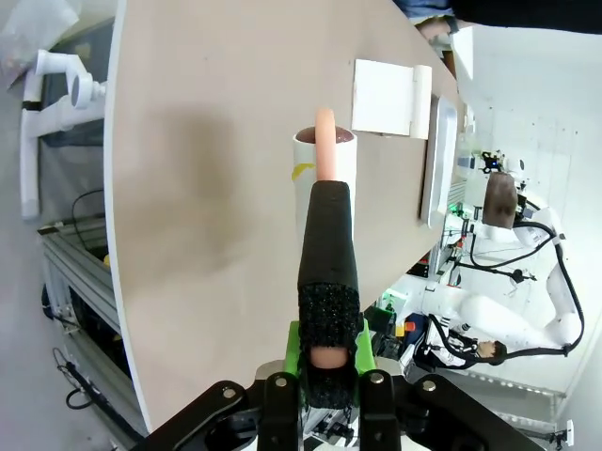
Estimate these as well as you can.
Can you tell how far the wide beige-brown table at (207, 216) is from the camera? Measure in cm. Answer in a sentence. Along the camera's viewing axis, the wide beige-brown table at (207, 216) is 27.7 cm out.
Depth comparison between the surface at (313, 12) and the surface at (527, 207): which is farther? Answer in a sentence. Between the surface at (313, 12) and the surface at (527, 207), the one lying at greater depth is the surface at (527, 207).
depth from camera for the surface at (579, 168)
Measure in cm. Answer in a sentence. The surface at (579, 168) is at a depth of 274.9 cm.
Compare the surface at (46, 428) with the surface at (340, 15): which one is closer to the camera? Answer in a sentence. Between the surface at (46, 428) and the surface at (340, 15), the lens is nearest to the surface at (340, 15).
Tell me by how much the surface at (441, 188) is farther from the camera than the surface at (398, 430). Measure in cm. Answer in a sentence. Along the optical axis, the surface at (441, 188) is offset behind the surface at (398, 430) by 97.4 cm.
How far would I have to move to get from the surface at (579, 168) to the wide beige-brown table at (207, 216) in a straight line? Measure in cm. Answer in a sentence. A string stretched from the surface at (579, 168) to the wide beige-brown table at (207, 216) would measure 396.4 cm.
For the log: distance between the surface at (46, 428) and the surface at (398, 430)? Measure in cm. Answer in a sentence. The real-world distance between the surface at (46, 428) and the surface at (398, 430) is approximately 133.5 cm.
